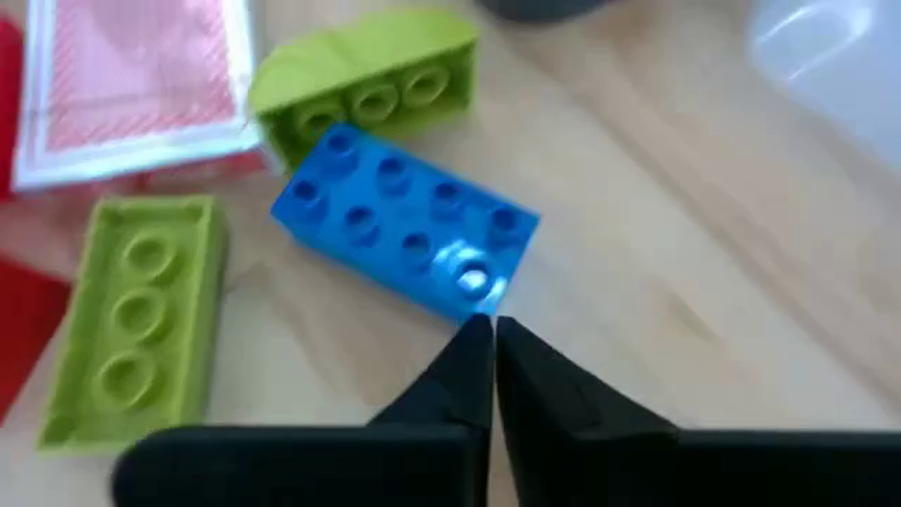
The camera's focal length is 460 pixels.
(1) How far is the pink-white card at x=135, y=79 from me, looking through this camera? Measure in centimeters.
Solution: 13.4cm
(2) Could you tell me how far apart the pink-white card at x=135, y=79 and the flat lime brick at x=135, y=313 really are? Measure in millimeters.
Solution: 69mm
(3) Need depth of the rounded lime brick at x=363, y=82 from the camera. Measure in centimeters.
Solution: 13.0cm
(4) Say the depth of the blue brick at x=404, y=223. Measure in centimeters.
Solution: 11.7cm
